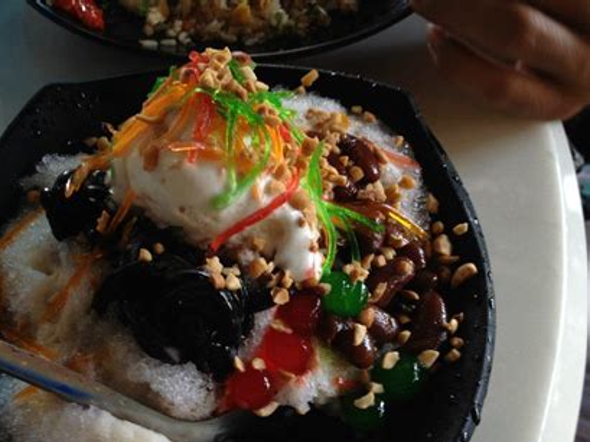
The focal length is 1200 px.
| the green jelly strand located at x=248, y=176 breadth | 3 mm |
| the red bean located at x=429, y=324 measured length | 19 mm |
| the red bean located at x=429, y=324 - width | 10 mm |
